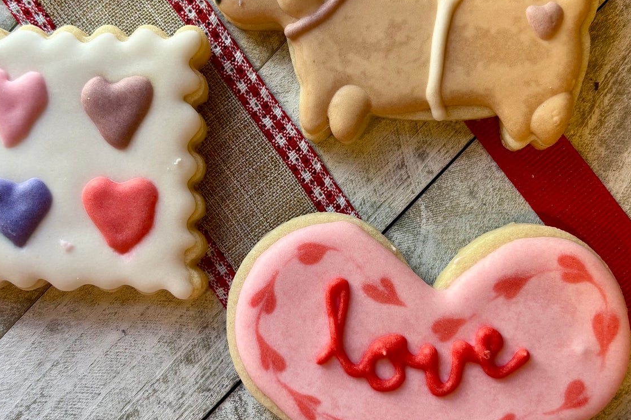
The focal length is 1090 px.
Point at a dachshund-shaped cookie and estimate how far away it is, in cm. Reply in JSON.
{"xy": [395, 42], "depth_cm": 27.3}
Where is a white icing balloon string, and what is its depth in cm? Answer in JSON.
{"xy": [442, 3], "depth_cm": 27.2}
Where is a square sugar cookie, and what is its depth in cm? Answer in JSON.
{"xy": [74, 158], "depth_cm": 27.5}
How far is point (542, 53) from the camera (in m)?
0.271
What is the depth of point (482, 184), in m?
0.284
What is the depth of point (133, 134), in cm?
27.5
